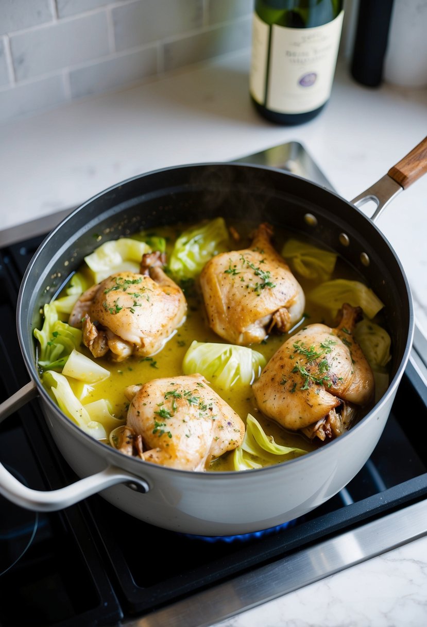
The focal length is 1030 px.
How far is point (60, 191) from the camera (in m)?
0.976
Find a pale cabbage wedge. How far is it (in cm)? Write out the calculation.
Position in the image: (375, 352)
Edges: (368, 319), (384, 393)
Apparent span = √((384 - 368)² + (393 - 319)²) = 76 px
Physical span ≈ 6.1 cm
Distance from the camera = focal length · physical span / apparent span = 1030 · 6.1 / 76 = 82.7 cm
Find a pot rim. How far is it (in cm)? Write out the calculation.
Position in the image: (209, 475)
Edges: (15, 318), (410, 349)
Apparent span = √((410 - 15)² + (349 - 318)²) = 396 px
Physical span ≈ 27.0 cm
Distance from the camera = focal length · physical span / apparent span = 1030 · 27.0 / 396 = 70.2 cm
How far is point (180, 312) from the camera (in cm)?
86.0
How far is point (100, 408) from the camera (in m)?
0.801
